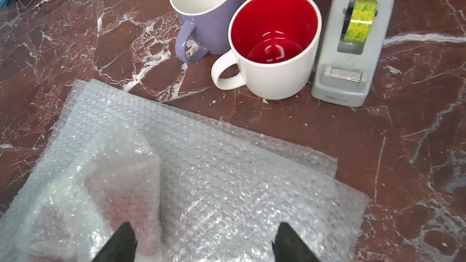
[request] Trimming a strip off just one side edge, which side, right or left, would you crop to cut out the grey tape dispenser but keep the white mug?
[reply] Right
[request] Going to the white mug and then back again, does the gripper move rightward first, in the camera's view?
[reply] Yes
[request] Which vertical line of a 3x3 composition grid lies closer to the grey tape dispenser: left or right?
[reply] Right
